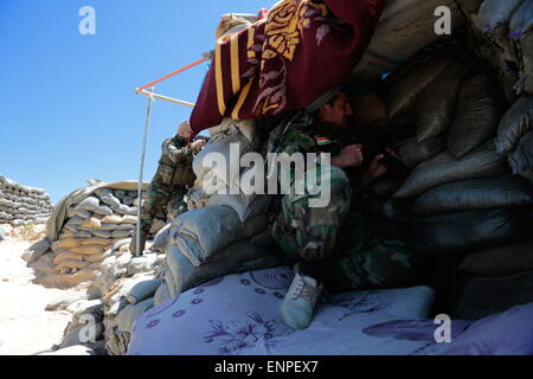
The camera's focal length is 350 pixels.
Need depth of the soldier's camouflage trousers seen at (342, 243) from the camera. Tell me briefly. About 1.74 m.
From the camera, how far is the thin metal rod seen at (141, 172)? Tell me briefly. Somewhere near 5.06 m.
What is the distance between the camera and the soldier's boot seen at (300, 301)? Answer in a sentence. The depth is 1.48 m.
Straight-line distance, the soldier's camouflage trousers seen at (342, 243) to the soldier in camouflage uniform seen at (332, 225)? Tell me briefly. Approximately 0.19 m.
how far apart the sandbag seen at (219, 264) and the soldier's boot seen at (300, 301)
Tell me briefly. Straight line: 0.69 m.
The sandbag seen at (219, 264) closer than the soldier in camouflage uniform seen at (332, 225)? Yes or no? No
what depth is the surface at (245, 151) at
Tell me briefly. Somewhere near 2.19 m.
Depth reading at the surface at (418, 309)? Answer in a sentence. I'd say 1.43 m.
